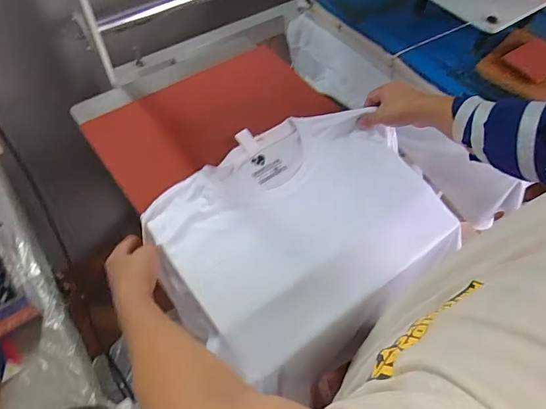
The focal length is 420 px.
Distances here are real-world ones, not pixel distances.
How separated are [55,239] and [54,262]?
9.3cm

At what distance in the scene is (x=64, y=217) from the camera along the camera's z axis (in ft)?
4.49

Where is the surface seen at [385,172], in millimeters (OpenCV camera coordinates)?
(187, -53, 691)

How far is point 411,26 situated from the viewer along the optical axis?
82.0 centimetres

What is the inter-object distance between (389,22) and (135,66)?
59.4 centimetres

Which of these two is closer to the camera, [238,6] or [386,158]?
[386,158]

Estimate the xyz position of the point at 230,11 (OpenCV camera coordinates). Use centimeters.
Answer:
(-10.5, -48.0, 103.1)

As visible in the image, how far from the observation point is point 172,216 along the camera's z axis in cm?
62.0

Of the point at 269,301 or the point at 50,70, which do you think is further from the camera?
the point at 50,70

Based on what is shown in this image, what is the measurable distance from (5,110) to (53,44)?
0.23m

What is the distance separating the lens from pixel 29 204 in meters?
1.26

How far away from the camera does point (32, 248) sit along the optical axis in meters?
0.75

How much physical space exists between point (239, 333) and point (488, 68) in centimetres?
63.9

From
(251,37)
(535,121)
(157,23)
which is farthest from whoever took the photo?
(251,37)

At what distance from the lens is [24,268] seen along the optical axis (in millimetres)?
711

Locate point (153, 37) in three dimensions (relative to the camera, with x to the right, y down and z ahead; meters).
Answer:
(-0.282, -0.393, 0.978)

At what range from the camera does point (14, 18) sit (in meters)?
0.91

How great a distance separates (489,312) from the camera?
22.8 centimetres

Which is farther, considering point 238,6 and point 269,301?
point 238,6

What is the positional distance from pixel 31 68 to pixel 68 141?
25.3 cm

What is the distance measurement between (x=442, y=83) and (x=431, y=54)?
76mm

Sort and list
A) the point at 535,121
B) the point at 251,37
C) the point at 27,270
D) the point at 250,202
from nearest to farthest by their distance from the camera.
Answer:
the point at 535,121 → the point at 250,202 → the point at 27,270 → the point at 251,37

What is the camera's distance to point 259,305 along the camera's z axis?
55.2 centimetres
